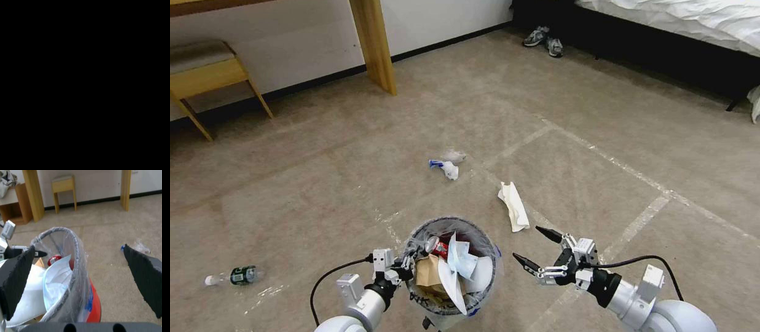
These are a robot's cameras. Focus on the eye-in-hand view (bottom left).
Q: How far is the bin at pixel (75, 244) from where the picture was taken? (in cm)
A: 26.6
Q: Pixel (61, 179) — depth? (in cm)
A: 163.0
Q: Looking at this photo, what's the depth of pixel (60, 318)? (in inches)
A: 7.9
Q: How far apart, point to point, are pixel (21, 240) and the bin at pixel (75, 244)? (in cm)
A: 126.0
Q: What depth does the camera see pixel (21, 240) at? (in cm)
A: 129.1
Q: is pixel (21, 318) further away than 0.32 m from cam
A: No.
